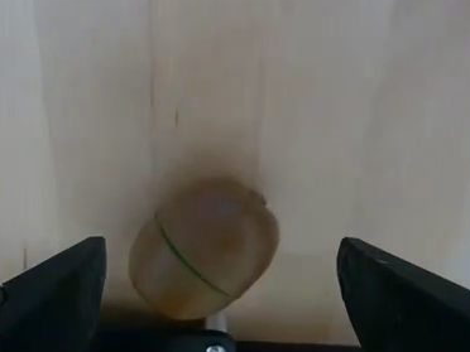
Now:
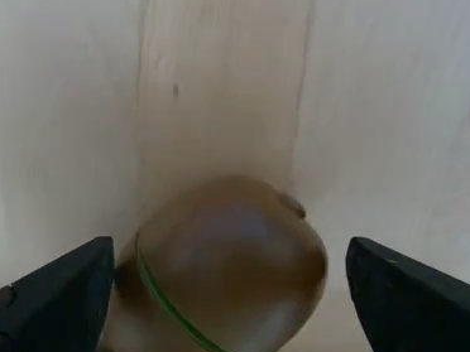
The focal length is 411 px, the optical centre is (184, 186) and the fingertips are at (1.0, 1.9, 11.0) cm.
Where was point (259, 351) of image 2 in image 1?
[236, 287]
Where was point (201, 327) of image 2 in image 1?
[198, 272]
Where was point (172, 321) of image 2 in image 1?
[181, 267]
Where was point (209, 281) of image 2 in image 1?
[203, 250]
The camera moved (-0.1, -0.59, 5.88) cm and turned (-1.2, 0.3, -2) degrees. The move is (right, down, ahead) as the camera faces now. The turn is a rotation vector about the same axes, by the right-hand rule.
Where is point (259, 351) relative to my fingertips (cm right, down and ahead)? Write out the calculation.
In image 1: (236, 287)
Lens distortion: small
Without the rotation = (236, 287) rotated by (1.2, -0.3, 2) degrees = (230, 280)
Parallax in y = 280 − 351 = -71 px
Pixels from centre = 280 − 186 = 94 px
Depth = (focal length × move down − pixels from centre × move ahead) ÷ parallax = (411 × (-0.59) − 94 × 5.88) ÷ (-71) = (-242.49 − 552.72) ÷ (-71) = -795.21 ÷ (-71) = 11.2 cm
Right of the camera = (x − centre x) × depth ÷ focal length = (259 − 184) × 11.2 ÷ 411 = 2.0 cm
Down from the camera = (y − centre y) × depth ÷ focal length = (351 − 186) × 11.2 ÷ 411 = 4.5 cm
Offset = (right, down, depth) − fingertips = (2.0, 4.5, 11.2) − (1.0, 1.9, 11.0) = (1.0, 2.6, 0.2) cm
Between the fingers? no
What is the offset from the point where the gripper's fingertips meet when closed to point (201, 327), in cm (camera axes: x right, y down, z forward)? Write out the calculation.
In image 1: (198, 272)
Lens distortion: small
Without the rotation = (198, 272) rotated by (1.2, -0.3, 2) degrees = (193, 263)
Parallax in y = 263 − 327 = -64 px
Pixels from centre = 263 − 186 = 77 px
Depth = (focal length × move down − pixels from centre × move ahead) ÷ parallax = (411 × (-0.59) − 77 × 5.88) ÷ (-64) = (-242.49 − 452.76) ÷ (-64) = -695.25 ÷ (-64) = 10.9 cm
Right of the camera = (x − centre x) × depth ÷ focal length = (201 − 184) × 10.9 ÷ 411 = 0.5 cm
Down from the camera = (y − centre y) × depth ÷ focal length = (327 − 186) × 10.9 ÷ 411 = 3.7 cm
Offset = (right, down, depth) − fingertips = (0.5, 3.7, 10.9) − (1.0, 1.9, 11.0) = (-0.5, 1.8, -0.1) cm
Between the fingers? maybe
